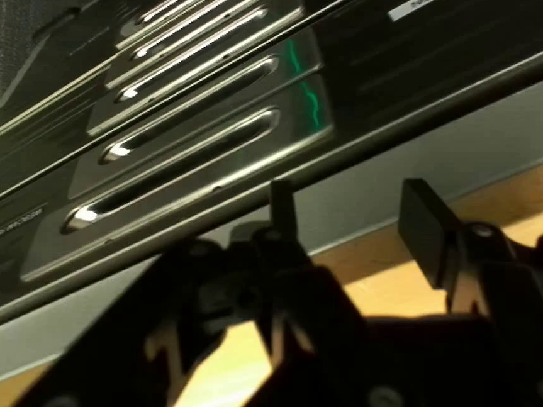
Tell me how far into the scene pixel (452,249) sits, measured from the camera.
127 mm
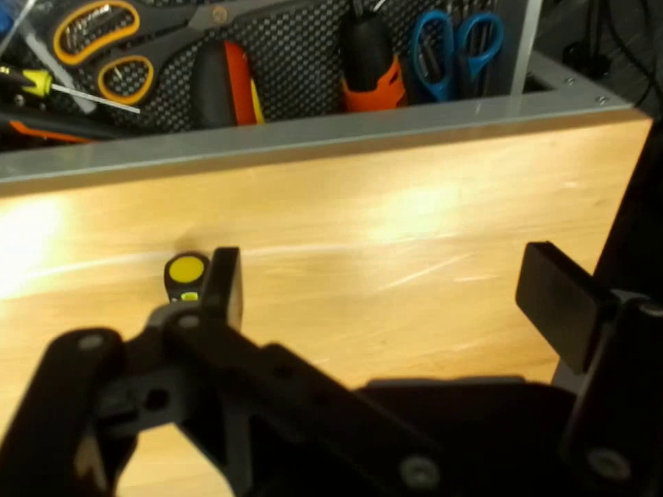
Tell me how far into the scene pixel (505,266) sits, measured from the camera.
454 mm
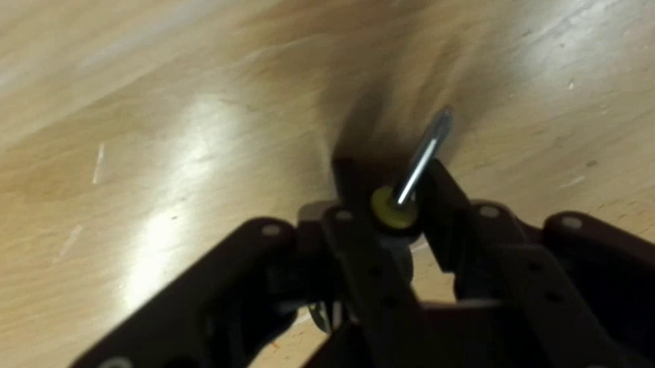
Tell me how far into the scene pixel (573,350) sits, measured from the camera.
76 mm
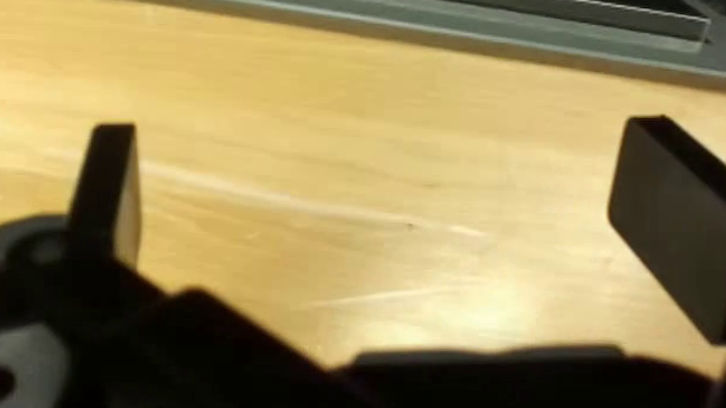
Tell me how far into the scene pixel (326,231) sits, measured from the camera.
391 mm
